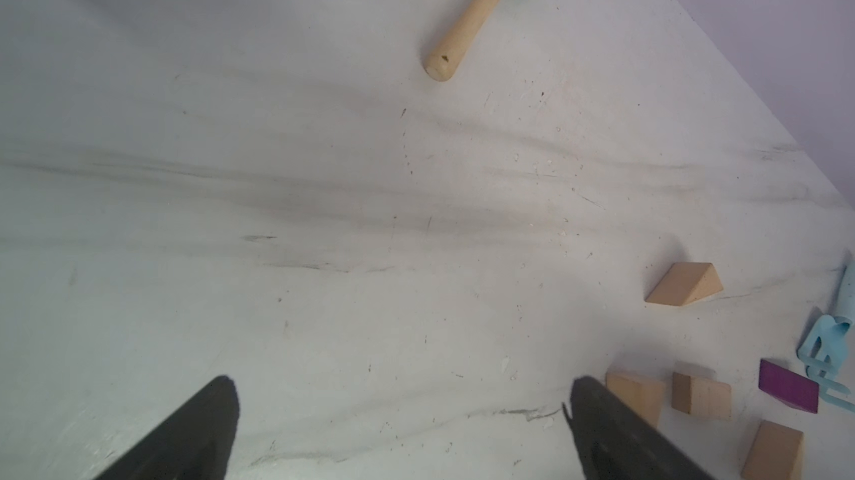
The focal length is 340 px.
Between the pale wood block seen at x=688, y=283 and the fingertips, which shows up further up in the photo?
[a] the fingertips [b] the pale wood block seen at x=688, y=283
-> b
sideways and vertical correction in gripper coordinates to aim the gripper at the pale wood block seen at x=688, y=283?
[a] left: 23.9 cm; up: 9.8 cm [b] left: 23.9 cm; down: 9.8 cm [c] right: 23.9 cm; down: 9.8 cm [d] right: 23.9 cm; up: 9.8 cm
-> c
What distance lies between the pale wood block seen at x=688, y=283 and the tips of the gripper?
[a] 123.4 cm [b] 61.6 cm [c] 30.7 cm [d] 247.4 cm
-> c
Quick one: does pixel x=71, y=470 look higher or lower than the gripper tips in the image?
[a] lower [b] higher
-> a
